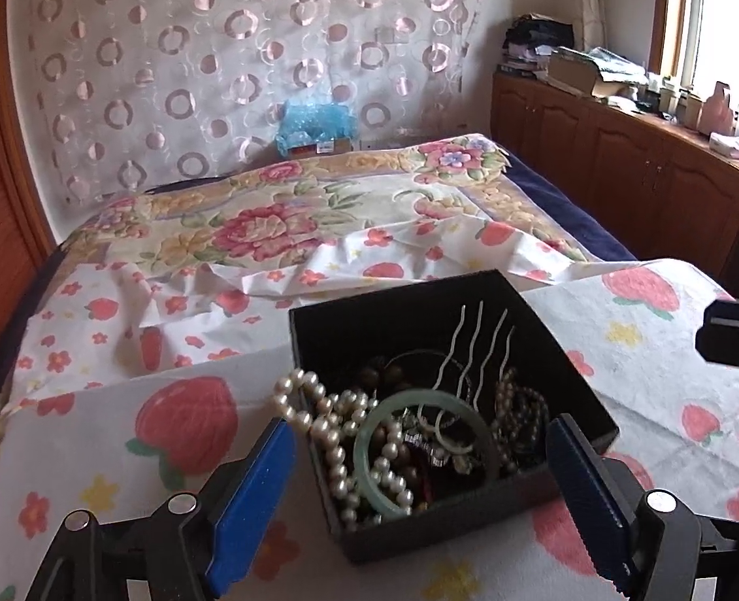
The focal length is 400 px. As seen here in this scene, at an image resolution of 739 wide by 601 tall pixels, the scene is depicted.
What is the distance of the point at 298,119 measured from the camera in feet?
5.896

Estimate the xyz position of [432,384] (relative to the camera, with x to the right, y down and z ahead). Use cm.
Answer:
(3.7, 5.0, 23.3)

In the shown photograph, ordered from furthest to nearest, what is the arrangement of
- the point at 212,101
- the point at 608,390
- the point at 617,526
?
the point at 212,101, the point at 608,390, the point at 617,526

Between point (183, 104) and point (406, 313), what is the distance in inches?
73.75

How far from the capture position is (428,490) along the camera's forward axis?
0.181 m

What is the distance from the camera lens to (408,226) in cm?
93.0

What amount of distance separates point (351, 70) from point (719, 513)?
2.054 m

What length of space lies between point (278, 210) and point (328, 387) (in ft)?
3.014

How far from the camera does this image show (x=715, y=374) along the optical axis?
21.9cm

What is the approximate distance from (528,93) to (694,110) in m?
0.829

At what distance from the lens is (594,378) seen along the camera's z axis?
0.769 feet

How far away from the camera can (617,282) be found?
12.25 inches

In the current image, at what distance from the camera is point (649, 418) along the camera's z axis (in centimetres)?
20.3

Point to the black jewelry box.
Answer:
[574,389]

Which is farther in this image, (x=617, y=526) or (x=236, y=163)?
(x=236, y=163)

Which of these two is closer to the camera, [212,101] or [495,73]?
[212,101]

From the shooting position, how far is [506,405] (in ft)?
0.664

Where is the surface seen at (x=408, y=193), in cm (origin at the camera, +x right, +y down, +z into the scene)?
(10.4, -30.1, 110.0)
